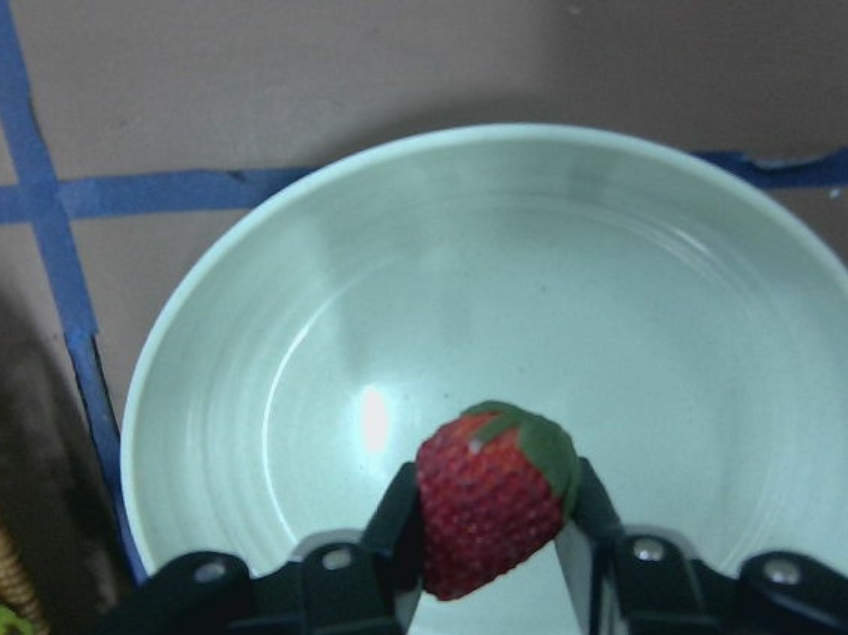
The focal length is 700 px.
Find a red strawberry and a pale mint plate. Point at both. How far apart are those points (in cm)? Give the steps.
Red strawberry: at (490, 497), depth ~ 13.1 cm
Pale mint plate: at (253, 273), depth ~ 16.5 cm
Difference in the image plane ~ 7.0 cm
Depth difference = 16.5 - 13.1 = 3.4 cm
Straight-line distance = sqrt(difference in the image plane**2 + depth difference**2) = sqrt(7.0**2 + 3.4**2) = 7.8 cm
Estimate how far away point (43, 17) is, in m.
0.16
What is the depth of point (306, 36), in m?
0.16
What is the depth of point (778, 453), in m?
0.19
